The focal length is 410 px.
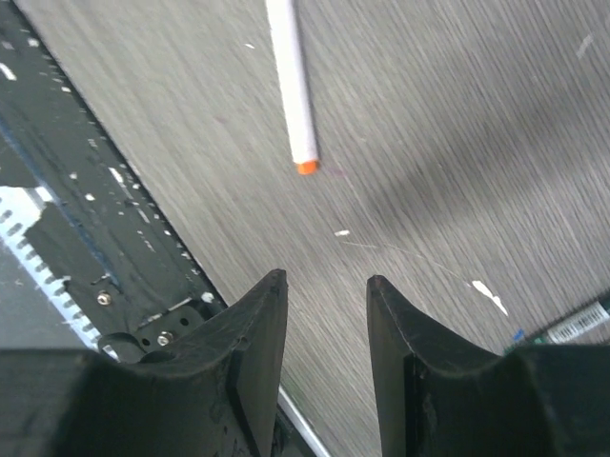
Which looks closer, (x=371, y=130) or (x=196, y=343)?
(x=196, y=343)

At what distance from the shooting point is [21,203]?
296 mm

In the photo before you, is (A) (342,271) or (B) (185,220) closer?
(A) (342,271)

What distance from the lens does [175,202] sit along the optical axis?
0.262 m

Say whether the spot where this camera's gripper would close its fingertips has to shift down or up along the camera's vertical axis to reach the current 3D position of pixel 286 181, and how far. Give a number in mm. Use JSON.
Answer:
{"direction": "up", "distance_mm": 47}

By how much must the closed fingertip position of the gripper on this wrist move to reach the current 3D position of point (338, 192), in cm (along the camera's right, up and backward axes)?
(1.2, 4.0, -7.9)

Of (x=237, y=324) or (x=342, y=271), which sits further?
(x=342, y=271)

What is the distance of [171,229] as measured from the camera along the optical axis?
10.65 inches

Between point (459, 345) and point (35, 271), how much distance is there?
327mm

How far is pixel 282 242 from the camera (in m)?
0.249

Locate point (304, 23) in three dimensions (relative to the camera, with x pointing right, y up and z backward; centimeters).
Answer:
(0.0, 10.2, -20.5)

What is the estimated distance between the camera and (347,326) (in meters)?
0.255

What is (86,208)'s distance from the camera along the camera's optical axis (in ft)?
0.932

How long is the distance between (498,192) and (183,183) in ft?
0.589

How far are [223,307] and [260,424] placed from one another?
18.9 centimetres

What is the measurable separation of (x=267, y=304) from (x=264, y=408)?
0.085 ft

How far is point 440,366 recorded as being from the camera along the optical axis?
65 millimetres

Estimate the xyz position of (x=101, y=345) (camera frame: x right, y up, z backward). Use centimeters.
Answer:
(-15.3, -8.8, -31.9)

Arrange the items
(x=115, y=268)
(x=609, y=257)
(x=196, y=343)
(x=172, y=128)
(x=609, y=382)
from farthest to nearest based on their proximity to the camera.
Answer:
(x=115, y=268) > (x=172, y=128) > (x=609, y=257) > (x=196, y=343) > (x=609, y=382)

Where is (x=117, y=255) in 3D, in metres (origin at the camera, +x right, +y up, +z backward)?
(-0.127, -0.019, -0.289)

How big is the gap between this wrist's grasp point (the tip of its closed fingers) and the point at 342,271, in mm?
96

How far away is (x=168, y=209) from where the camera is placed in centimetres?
26.5

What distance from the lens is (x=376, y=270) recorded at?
0.776 ft

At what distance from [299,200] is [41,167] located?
0.179 meters

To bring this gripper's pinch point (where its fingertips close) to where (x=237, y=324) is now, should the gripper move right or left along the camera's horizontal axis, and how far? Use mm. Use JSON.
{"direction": "left", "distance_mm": 23}

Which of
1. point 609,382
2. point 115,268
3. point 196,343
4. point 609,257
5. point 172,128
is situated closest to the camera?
point 609,382

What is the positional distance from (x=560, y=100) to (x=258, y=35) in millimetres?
150
